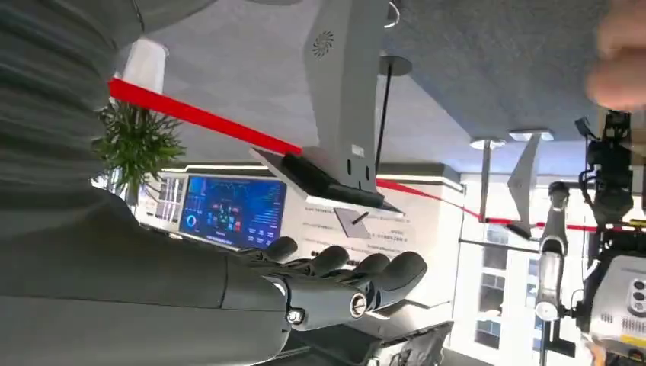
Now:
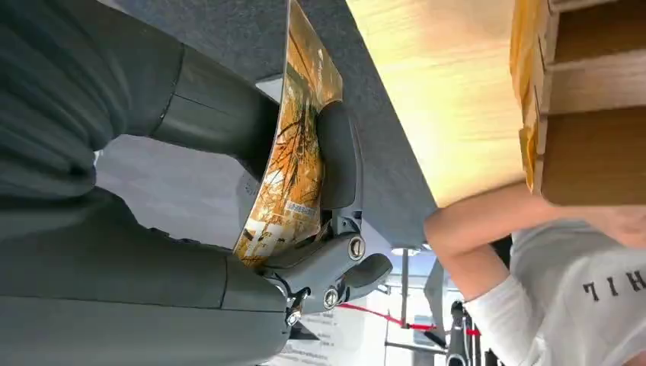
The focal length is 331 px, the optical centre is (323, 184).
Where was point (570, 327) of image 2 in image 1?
out of view
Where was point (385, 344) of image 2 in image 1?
[459, 240]
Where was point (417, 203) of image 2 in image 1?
[509, 79]
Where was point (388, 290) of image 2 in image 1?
[463, 189]
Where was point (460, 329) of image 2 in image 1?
[560, 211]
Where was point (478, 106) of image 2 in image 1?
out of view
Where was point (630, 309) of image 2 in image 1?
out of view
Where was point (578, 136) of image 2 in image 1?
out of view
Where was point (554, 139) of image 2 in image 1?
out of view
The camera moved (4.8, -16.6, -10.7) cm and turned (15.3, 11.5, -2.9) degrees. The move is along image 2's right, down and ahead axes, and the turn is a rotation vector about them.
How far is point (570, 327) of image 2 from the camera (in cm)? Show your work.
In image 1: out of view, so can't triangulate
Depth ≈ 58.5 cm
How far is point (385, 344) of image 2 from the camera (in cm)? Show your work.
In image 1: (459, 240)
Lens distortion: small
Corrected for the turn = (459, 240) rotated by (-15.3, -11.5, 2.9) degrees = (389, 337)
Shift in y = 337 − 344 = -7 px, too small to triangulate
Depth ≈ 575.4 cm
